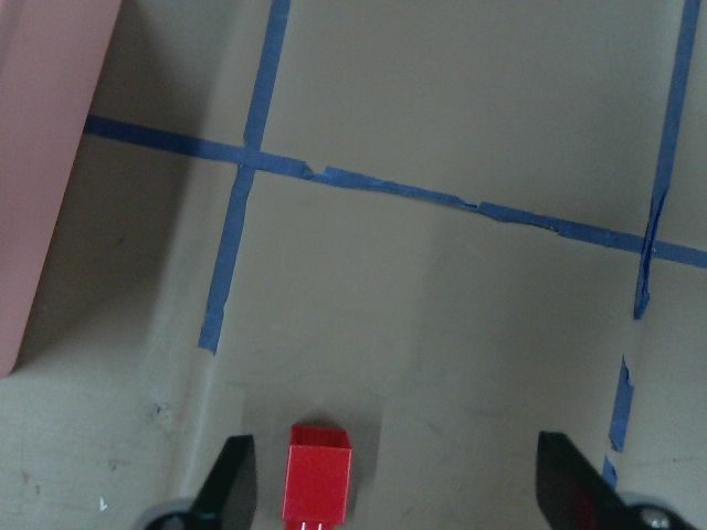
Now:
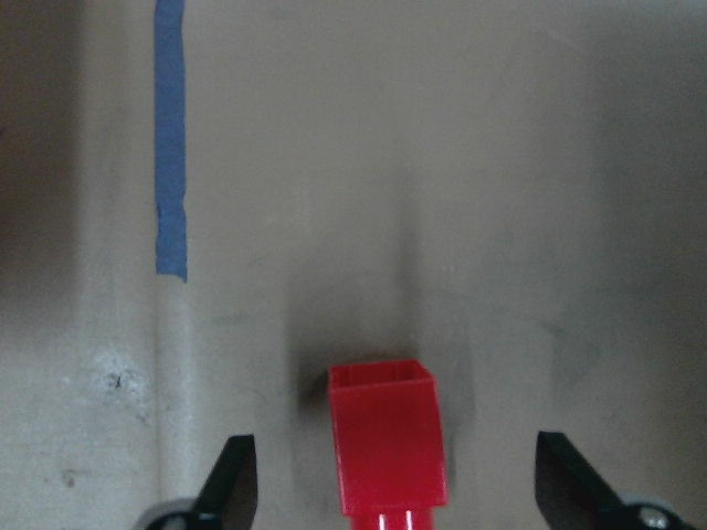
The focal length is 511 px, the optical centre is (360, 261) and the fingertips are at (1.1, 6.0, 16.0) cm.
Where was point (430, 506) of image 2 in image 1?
[334, 524]
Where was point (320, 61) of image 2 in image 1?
[325, 236]
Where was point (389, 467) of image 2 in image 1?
[314, 496]
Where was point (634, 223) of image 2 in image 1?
[496, 373]
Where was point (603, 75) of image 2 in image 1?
[499, 278]
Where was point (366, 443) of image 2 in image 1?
[304, 477]
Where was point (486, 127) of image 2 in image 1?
[418, 295]
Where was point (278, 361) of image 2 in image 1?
[260, 416]
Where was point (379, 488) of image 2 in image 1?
[306, 507]
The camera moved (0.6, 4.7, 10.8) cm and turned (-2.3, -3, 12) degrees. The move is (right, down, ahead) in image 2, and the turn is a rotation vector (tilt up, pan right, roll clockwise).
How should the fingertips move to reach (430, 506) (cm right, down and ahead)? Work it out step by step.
In image 1: (334, 524)
Lens distortion: small
With the camera's turn undone = (334, 524) rotated by (2.3, 3, -12) degrees = (413, 496)
Parallax in x = 413 - 430 = -17 px
Pixels from centre = 413 - 360 = 53 px
Depth = (focal length · move right - pixels from centre · move ahead) / parallax = (511 · 0.6 - 53 · 10.8) / (-17) = (306.6 - 572.4) / (-17) = -265.8 / (-17) = 15.6 cm
Right of the camera = (x - centre x) · depth / focal length = (430 - 360) · 15.6 / 511 = 2.1 cm
Down from the camera = (y - centre y) · depth / focal length = (506 - 261) · 15.6 / 511 = 7.5 cm
From the fingertips = (right, down, depth) - fingertips = (2.1, 7.5, 15.6) - (1.1, 6.0, 16.0) = (1.0, 1.5, -0.4) cm
Between the fingers? maybe
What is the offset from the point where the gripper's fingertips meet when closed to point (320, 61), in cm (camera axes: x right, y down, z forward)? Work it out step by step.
In image 1: (325, 236)
Lens distortion: small
With the camera's turn undone = (325, 236) rotated by (2.3, 3, -12) degrees = (345, 221)
Parallax in y = 221 - 61 = 160 px
Pixels from centre = 221 - 261 = -40 px
Depth = (focal length · move down - pixels from centre · move ahead) / parallax = (511 · 4.7 - (-40) · 10.8) / 160 = (2401.7 - (-432)) / 160 = 2833.7 / 160 = 17.7 cm
Right of the camera = (x - centre x) · depth / focal length = (320 - 360) · 17.7 / 511 = -1.4 cm
Down from the camera = (y - centre y) · depth / focal length = (61 - 261) · 17.7 / 511 = -6.9 cm
From the fingertips = (right, down, depth) - fingertips = (-1.4, -6.9, 17.7) - (1.1, 6.0, 16.0) = (-2.5, -12.9, 1.7) cm
Between the fingers? no
